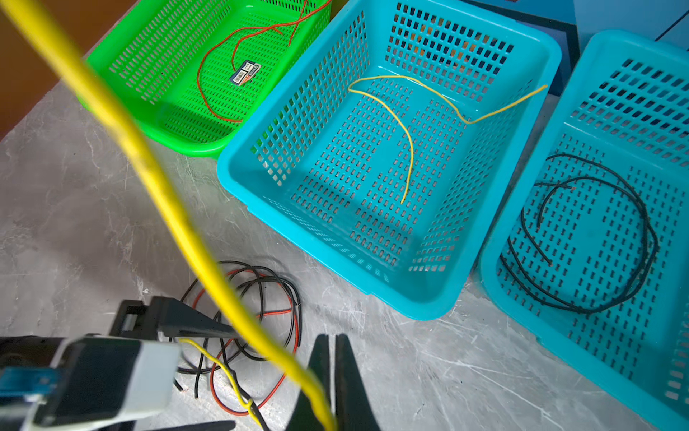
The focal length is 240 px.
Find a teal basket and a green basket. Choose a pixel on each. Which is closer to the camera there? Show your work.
Teal basket: at (620, 117), depth ≈ 33.0 cm
Green basket: at (147, 59), depth ≈ 38.3 cm
Compare the depths: 33.0 < 38.3
Answer: teal basket
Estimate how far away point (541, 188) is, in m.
0.336
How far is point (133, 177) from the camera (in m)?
0.385
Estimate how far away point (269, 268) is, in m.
0.322
